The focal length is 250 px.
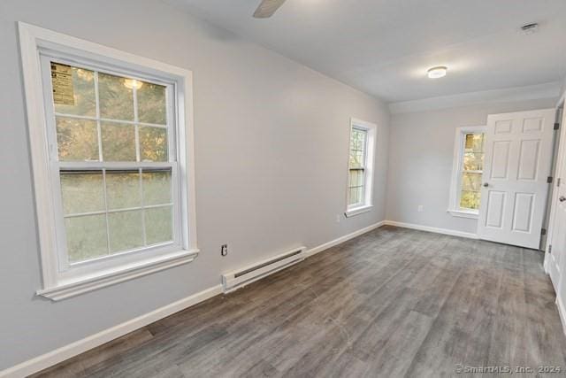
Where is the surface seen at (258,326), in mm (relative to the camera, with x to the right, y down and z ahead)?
(-191, 1077, 1989)

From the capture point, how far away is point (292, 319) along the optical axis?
209 cm

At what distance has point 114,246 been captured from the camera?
1.89 meters

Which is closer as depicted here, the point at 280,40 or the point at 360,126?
the point at 280,40

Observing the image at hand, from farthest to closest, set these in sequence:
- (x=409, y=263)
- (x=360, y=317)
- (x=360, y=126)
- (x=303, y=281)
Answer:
(x=360, y=126) > (x=409, y=263) > (x=303, y=281) > (x=360, y=317)

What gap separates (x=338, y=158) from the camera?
389cm

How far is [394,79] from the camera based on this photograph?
3.57m

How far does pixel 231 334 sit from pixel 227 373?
0.35 metres

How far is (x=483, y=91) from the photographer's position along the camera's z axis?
4055mm

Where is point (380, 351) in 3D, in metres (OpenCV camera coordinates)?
(0.67, 1.12, 1.74)

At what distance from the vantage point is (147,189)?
2.03m

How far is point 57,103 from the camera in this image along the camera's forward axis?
62.5 inches

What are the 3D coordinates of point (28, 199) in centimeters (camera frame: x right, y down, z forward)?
(-146, 6, 145)

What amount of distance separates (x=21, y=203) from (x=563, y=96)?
544 cm

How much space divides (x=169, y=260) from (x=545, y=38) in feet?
12.6

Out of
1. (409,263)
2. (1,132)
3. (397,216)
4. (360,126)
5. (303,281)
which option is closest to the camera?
(1,132)

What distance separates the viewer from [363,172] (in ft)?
15.6

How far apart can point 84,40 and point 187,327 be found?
6.85ft

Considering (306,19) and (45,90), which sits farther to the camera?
(306,19)

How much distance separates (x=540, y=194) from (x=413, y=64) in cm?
282

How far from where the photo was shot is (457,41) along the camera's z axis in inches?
94.8

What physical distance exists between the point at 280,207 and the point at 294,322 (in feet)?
4.31
